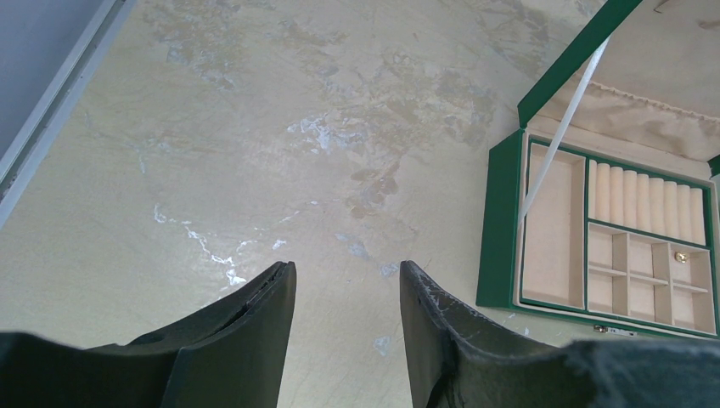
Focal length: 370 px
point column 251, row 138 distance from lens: 354 mm
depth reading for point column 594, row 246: 354 mm
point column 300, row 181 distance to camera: 355 mm
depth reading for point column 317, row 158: 363 mm
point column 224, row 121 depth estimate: 353 mm
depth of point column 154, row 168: 330 mm
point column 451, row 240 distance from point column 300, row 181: 162 mm
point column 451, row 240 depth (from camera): 372 mm
